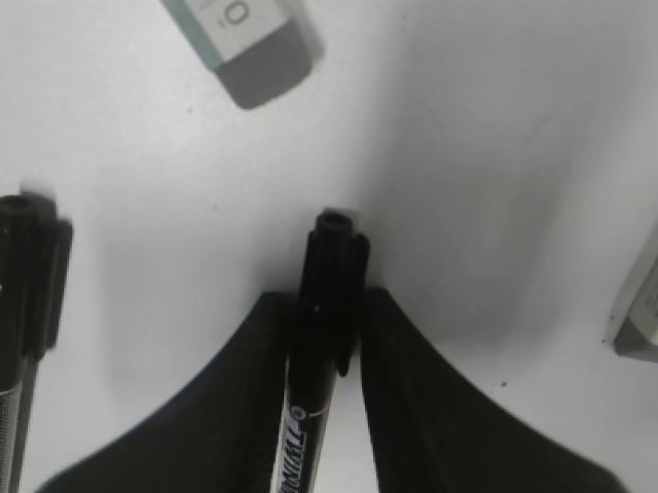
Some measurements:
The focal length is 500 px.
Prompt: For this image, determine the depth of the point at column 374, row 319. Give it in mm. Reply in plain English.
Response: Somewhere near 103 mm.

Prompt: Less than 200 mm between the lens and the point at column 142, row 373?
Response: yes

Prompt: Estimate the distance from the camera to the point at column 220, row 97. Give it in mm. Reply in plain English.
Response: About 92 mm from the camera.

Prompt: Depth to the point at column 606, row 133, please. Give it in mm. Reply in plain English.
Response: It's roughly 94 mm from the lens.

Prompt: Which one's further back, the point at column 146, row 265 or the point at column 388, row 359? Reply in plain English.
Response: The point at column 146, row 265 sits farther back.

